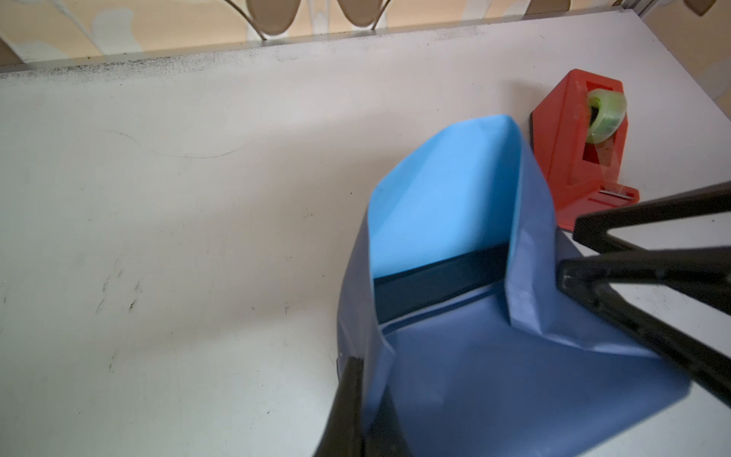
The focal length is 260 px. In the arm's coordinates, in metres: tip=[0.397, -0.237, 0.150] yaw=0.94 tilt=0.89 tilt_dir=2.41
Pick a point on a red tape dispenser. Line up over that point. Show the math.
Red tape dispenser: at (573, 151)
Where the gripper would land: (341, 362)
Offset right in the image: about 0.222 m
Offset up in the image: about 0.178 m
Image right, in the arm's axes = (cos(yaw), sin(yaw)) = (cos(0.94), sin(0.94)) = (0.590, 0.808)
Image up, in the arm's axes = (-sin(yaw), cos(yaw)) = (-0.808, 0.590)
Move = offset right * image right + offset up * image up = 0.222 * (0.590, 0.808) + 0.178 * (-0.808, 0.590) = (-0.013, 0.284) m
Target = tip + move = (0.397, -0.237) + (-0.013, 0.284) = (0.384, 0.047) m
Distance to move = sqrt((-0.013)^2 + 0.284^2) = 0.284 m
Lined up to begin with (within 0.02 m)? 0.284 >= 0.02, so no
